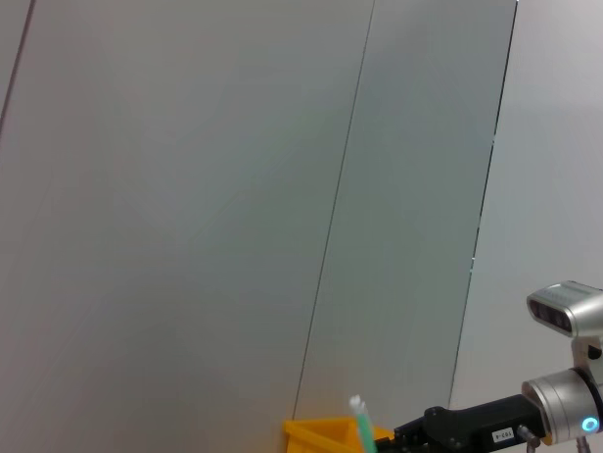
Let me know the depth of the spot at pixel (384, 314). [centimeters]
84.4 centimeters.
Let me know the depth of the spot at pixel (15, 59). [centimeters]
43.2 centimeters.
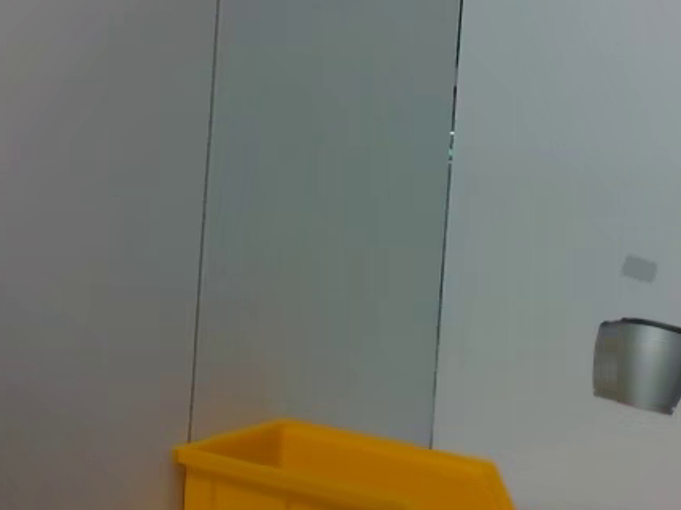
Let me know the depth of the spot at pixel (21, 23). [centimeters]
52.4 centimeters.
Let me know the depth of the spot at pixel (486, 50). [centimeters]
101.8 centimeters.
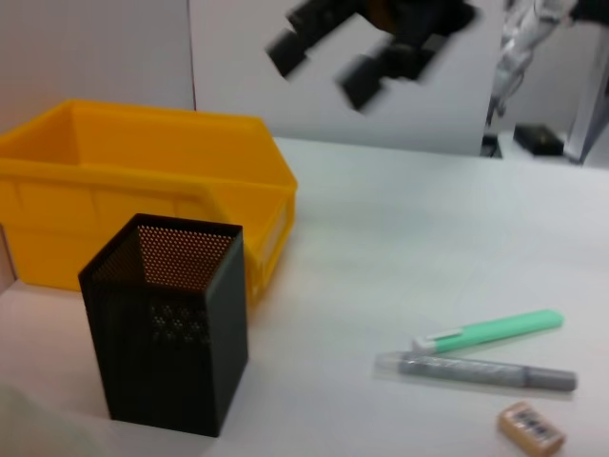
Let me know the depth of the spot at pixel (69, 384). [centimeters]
39.2 centimeters.
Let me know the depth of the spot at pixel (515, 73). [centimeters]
181.4 centimeters.
